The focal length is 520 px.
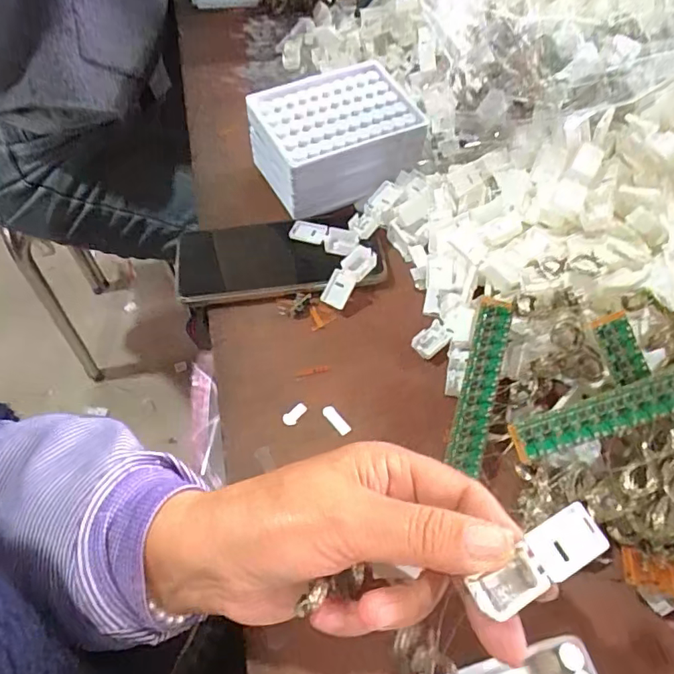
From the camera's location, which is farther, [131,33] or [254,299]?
[131,33]

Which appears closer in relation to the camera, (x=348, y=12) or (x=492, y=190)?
(x=492, y=190)

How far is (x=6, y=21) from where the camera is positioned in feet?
2.109

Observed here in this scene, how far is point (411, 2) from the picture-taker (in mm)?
607

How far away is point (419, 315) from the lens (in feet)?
1.335

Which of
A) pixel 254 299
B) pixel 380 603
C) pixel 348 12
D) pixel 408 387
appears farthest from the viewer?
pixel 348 12

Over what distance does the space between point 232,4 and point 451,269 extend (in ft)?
1.964

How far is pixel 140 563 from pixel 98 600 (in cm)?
2.6

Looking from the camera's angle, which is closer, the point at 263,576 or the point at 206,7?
the point at 263,576

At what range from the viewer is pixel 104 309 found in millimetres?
1385

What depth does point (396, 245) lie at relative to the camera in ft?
1.466

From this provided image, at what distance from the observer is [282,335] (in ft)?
1.293

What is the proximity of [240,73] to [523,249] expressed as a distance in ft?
1.452

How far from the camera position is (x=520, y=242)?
374 millimetres

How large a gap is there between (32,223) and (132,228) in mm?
151

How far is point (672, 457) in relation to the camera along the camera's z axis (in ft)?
0.919

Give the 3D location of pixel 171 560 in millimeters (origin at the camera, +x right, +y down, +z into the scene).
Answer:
(-70, 94, 219)

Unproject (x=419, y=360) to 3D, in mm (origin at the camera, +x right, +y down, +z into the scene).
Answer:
(61, 17, 385)

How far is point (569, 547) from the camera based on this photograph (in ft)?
0.665

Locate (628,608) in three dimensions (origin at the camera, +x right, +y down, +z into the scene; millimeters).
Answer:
(159, 149, 284)

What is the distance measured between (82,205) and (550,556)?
0.755 metres

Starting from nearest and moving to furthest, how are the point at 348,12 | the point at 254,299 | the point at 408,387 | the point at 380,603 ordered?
1. the point at 380,603
2. the point at 408,387
3. the point at 254,299
4. the point at 348,12

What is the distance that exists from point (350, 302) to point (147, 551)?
23.8 cm
